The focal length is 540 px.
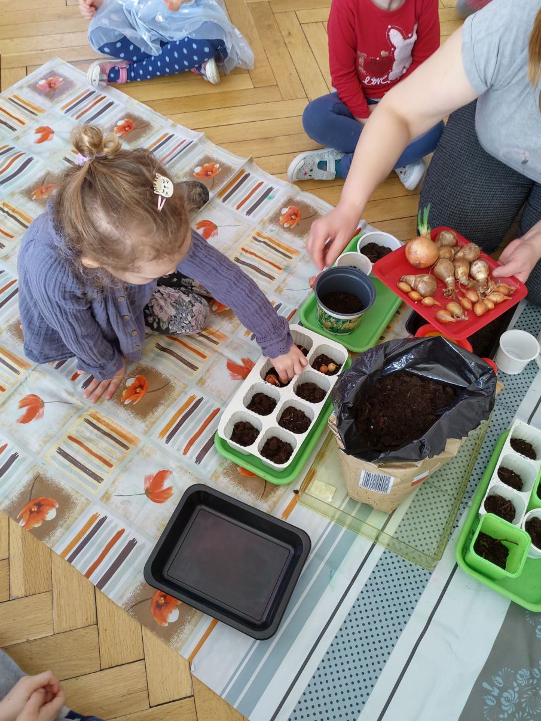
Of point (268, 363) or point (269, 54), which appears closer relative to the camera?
point (268, 363)

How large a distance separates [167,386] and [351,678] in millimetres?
689

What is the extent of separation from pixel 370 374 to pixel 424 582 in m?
0.43

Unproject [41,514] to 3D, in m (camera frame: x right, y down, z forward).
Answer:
(-0.47, 0.31, 1.11)

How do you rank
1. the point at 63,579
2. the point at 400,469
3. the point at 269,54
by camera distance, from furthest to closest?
the point at 269,54 > the point at 63,579 > the point at 400,469

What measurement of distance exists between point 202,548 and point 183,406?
0.31 metres

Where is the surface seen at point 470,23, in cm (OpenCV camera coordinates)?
(36, -61, 96)

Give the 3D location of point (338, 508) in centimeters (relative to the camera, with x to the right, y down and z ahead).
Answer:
(14, 30, 112)

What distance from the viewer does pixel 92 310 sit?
1014 mm

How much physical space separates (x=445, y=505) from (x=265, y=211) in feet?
2.91

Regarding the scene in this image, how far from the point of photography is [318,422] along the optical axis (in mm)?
1165

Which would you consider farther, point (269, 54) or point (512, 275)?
point (269, 54)

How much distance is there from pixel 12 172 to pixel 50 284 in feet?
2.70

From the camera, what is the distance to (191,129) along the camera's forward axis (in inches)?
65.1

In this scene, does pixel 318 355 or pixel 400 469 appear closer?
pixel 400 469

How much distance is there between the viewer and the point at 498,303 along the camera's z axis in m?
1.15

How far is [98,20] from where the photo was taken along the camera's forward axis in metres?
1.62

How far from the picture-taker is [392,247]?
1.33 metres

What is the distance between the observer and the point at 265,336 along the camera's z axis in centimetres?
108

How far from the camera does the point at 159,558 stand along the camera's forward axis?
1.04 meters

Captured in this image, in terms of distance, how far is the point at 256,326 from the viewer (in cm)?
107

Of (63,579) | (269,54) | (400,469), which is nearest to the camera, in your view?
(400,469)

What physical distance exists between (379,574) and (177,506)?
414 mm
